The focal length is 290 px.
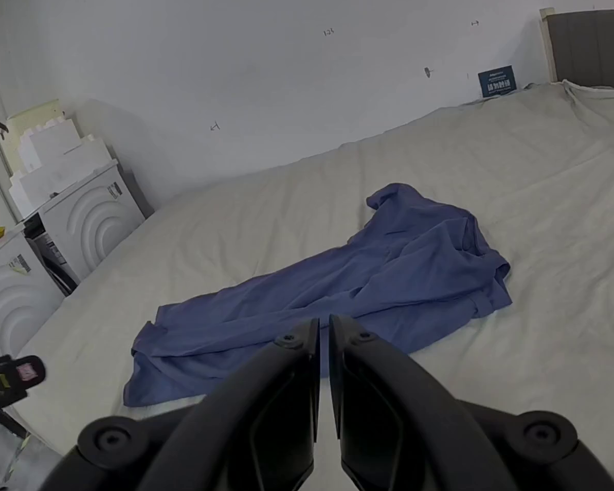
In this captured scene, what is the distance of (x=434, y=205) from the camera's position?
512mm

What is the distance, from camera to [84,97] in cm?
123.4

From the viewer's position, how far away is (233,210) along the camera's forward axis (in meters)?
0.925

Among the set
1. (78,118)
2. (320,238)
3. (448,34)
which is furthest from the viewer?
(78,118)

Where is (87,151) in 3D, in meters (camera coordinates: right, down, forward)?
(-1.142, -0.420, 1.185)

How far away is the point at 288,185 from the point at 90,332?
74.0cm

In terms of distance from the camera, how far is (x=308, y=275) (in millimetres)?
511

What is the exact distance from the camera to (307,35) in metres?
0.960

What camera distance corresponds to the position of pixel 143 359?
0.474 m

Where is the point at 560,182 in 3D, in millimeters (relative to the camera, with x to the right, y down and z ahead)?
(474, -95, 401)

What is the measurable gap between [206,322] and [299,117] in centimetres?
96.3

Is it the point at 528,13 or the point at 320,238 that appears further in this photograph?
the point at 528,13

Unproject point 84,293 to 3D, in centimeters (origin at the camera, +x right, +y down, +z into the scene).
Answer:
(-77.0, 20.2, 83.3)

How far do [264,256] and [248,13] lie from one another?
101.9 centimetres

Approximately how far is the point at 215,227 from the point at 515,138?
0.889 metres

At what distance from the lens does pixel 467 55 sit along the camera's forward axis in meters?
0.898

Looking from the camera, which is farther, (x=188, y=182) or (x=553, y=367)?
(x=188, y=182)

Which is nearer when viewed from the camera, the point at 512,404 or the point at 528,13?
the point at 512,404

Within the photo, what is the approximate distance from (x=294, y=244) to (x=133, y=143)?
1304mm

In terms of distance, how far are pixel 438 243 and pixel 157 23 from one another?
4.809 feet

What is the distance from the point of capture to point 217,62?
3.500 ft

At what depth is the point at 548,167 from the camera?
0.447m

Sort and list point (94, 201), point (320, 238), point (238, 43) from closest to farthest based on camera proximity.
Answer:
point (320, 238) → point (238, 43) → point (94, 201)
